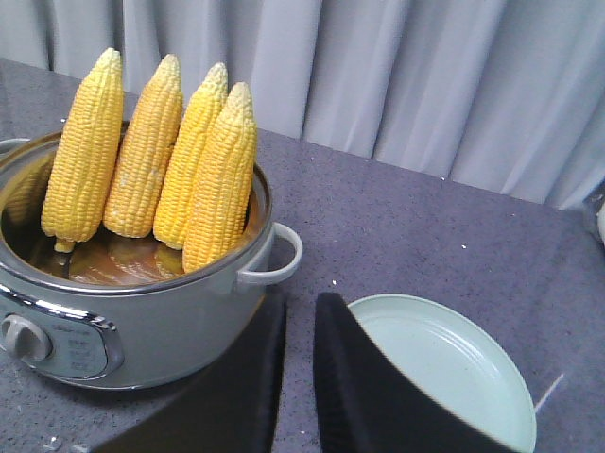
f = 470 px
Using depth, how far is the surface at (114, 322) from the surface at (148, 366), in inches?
2.2 in
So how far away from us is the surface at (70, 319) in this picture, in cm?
31.3 cm
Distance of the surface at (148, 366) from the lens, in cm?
35.5 cm
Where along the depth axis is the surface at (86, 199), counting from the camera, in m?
0.426 m
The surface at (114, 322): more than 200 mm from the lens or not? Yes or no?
yes
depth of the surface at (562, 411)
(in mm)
451 mm
